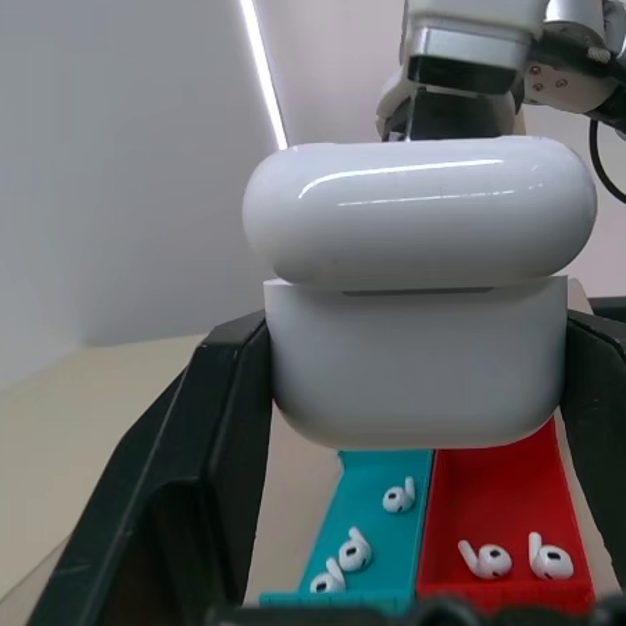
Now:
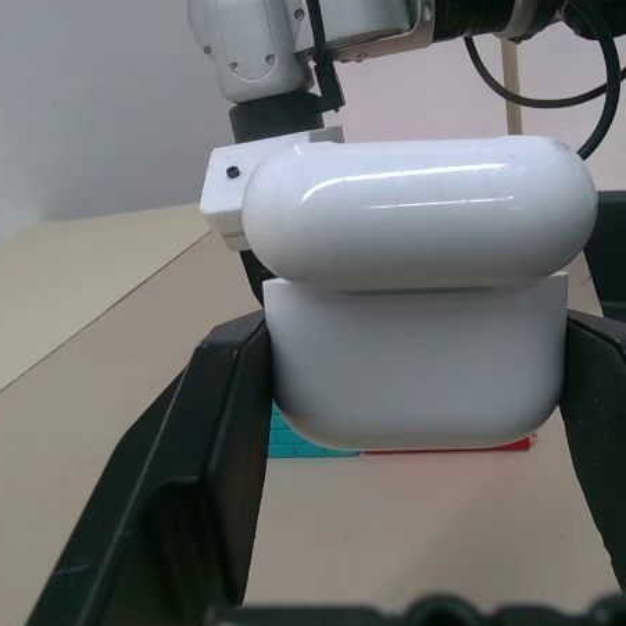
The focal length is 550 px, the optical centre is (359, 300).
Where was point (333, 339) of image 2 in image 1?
moved
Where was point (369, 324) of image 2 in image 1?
moved
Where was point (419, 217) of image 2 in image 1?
moved
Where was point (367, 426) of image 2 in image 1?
moved
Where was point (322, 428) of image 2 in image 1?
on the gripper
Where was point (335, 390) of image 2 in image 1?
moved
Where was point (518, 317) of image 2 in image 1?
moved
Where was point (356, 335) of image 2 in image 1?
moved
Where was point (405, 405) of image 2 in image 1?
moved
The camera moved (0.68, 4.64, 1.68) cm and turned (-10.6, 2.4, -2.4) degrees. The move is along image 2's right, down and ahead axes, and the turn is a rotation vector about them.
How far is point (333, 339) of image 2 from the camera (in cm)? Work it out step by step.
Match in image 1: it moved, so can't triangulate
Estimated depth: about 8.7 cm
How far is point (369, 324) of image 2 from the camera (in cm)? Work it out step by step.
Match in image 1: it moved, so can't triangulate
Estimated depth: about 8.5 cm
